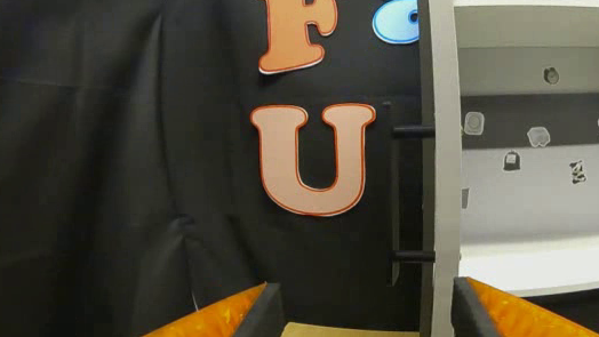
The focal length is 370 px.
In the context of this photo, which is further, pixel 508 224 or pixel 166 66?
pixel 166 66

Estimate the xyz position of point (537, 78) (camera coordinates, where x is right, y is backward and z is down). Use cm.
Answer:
(49.8, -62.7, -20.5)

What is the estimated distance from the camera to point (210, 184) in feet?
3.837

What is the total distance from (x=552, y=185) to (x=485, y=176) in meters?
0.162

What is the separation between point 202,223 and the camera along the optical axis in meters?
1.205

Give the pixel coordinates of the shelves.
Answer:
(580,262)

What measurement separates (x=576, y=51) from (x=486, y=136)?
0.308m

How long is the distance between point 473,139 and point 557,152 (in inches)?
7.69

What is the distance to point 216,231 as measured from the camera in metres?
1.193

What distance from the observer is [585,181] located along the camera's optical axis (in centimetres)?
62.7

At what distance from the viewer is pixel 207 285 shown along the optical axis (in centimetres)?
124.8

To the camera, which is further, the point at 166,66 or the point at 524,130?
the point at 166,66

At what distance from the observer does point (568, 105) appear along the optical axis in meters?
0.610

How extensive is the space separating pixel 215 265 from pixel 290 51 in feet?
2.751

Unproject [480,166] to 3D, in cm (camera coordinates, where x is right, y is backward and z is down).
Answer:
(37.5, -69.7, 0.3)

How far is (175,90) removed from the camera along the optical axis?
1.159 m

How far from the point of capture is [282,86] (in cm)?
104.0

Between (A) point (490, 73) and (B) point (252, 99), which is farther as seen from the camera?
(B) point (252, 99)
